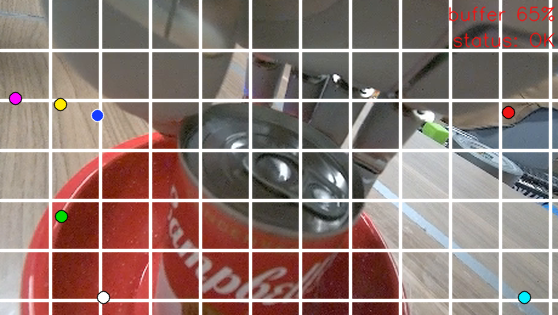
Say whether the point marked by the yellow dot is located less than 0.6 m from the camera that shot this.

Yes.

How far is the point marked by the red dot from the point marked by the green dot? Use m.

About 1.690 m.

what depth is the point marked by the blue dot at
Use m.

About 0.244 m.

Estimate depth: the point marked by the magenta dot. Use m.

About 0.224 m.

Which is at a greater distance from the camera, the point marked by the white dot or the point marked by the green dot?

The point marked by the white dot.

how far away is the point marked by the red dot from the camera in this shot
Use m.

About 1.322 m.

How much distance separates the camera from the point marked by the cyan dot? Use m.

About 0.247 m.

